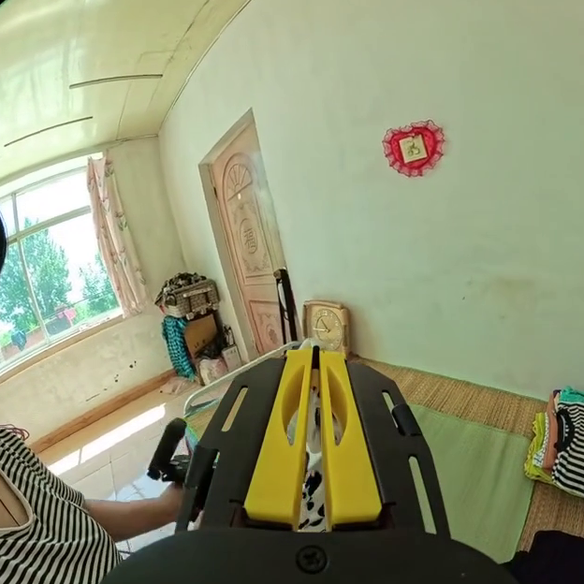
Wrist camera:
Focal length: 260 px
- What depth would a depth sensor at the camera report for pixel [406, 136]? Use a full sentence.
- Relative to the camera, pixel [406, 136] sits at a depth of 3.4 ft.
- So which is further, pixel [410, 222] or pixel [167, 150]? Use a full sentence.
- When pixel [410, 222] and pixel [167, 150] are compared by camera distance, the farther is pixel [167, 150].
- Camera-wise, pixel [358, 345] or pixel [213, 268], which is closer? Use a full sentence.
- In the depth comparison of pixel [358, 345] and pixel [213, 268], the closer one is pixel [358, 345].
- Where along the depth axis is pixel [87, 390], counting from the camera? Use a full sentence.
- The image puts pixel [87, 390] at a depth of 8.0 ft.
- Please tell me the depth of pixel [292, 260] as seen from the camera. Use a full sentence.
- Measured from the camera, pixel [292, 260] is 5.9 ft away.
